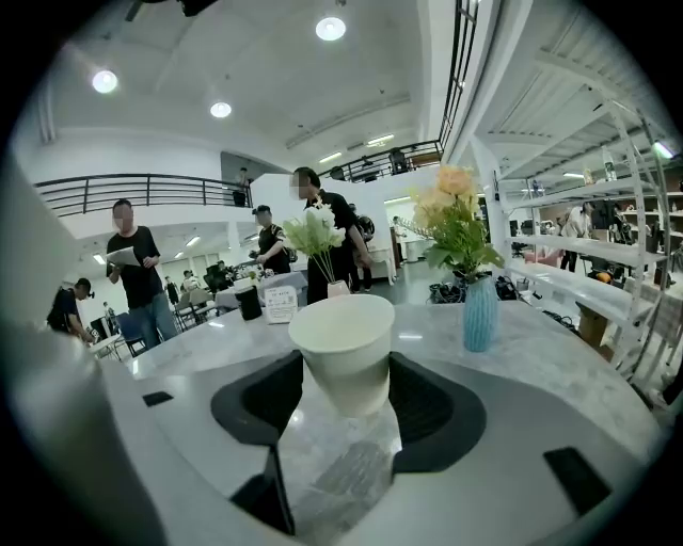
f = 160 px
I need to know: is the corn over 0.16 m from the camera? not visible
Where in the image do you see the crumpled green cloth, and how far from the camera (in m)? no crumpled green cloth in view
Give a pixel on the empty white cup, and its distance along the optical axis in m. (343, 333), 0.08 m
